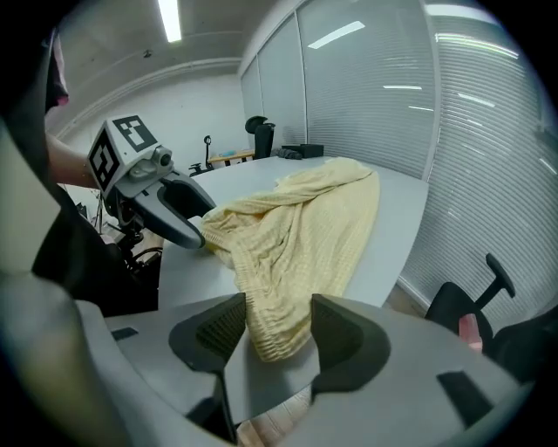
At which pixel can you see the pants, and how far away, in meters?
[305,228], 0.201 meters

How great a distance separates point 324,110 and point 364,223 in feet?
3.865

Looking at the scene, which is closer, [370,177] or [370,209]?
[370,209]

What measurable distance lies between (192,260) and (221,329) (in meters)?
0.145

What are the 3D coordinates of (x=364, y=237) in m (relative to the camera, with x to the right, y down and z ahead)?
(0.130, 0.017, 0.182)

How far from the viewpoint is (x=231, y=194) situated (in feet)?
1.207

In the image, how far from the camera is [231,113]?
2303mm

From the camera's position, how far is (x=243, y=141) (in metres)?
2.731

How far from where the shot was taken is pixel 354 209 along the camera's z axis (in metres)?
0.240

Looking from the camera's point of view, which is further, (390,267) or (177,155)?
(177,155)

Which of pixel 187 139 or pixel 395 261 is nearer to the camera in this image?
pixel 395 261

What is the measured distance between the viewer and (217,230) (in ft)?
0.613

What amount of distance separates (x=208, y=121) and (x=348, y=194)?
3.366m

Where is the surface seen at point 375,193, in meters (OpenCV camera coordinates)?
(0.254, -0.087, 0.303)

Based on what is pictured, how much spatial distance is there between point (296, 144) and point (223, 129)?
2159 mm

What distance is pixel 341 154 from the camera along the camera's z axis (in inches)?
36.26

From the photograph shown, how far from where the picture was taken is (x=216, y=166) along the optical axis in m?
2.717

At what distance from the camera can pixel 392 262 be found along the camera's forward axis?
0.142 m
